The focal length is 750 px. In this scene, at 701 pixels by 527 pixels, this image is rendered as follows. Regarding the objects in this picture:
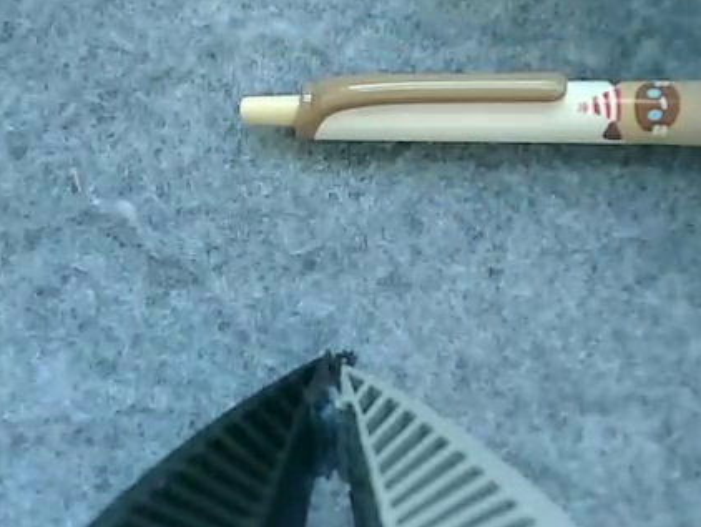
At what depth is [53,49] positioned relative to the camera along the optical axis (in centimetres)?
18.2

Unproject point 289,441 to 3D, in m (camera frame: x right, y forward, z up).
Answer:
(-0.009, 0.114, -0.027)

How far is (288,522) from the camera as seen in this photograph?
11.1cm

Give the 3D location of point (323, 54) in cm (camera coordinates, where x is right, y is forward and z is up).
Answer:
(-0.6, 17.2, 4.8)

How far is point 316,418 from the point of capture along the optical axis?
0.411 ft

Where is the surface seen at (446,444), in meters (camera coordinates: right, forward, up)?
(0.014, 0.107, -0.026)

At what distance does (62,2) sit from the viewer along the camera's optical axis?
0.600ft

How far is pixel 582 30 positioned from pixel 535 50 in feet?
0.034

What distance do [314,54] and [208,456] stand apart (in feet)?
0.331

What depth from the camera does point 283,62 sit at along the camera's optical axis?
174 mm

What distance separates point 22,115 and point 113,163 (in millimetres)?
27

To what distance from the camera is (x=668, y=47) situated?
0.515ft

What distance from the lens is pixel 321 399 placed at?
0.127 metres

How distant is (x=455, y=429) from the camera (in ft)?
0.362

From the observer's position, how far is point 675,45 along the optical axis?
0.157 metres
